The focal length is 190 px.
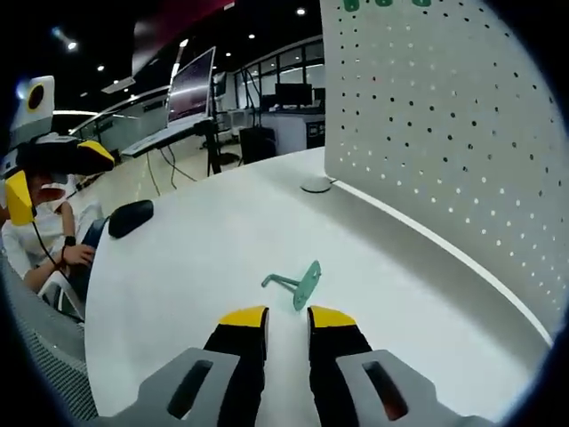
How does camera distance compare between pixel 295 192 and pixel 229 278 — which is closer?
pixel 229 278

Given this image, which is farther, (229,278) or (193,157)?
(193,157)

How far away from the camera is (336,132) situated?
26.1cm

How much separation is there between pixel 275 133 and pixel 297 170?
2.13m

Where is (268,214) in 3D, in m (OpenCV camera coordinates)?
(-0.025, -0.007, 0.247)

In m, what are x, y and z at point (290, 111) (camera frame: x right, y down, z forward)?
(0.038, -1.360, 2.079)

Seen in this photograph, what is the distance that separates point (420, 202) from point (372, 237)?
7.8 centimetres

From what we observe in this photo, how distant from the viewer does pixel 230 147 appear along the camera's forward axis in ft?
12.12

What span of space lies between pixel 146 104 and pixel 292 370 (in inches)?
269.68

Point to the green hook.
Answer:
(297,284)

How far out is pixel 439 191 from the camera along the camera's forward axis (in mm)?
161

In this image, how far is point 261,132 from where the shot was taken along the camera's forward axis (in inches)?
88.11

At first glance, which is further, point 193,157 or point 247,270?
point 193,157

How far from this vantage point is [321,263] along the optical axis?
6.95 inches

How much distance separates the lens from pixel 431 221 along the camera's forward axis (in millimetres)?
182

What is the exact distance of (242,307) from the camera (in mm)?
140

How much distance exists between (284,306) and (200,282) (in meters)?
0.08

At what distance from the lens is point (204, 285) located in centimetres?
15.8
